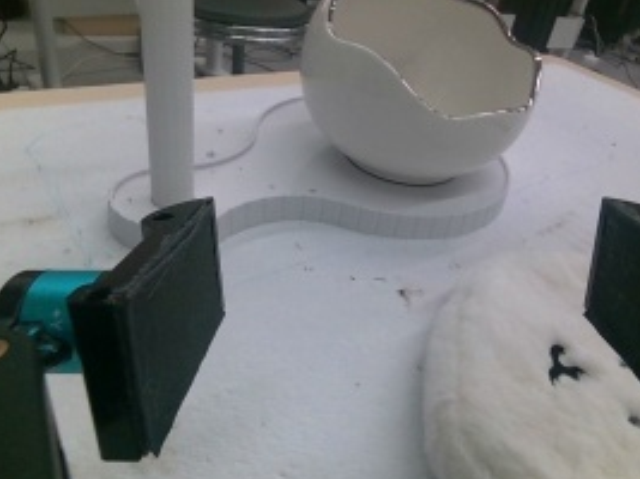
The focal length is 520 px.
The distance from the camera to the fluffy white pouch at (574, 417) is 20cm.
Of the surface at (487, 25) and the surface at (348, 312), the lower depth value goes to the surface at (348, 312).
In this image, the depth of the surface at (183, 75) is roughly 22cm.
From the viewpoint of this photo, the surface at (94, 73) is 197cm away.
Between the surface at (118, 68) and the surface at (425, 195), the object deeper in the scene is the surface at (118, 68).
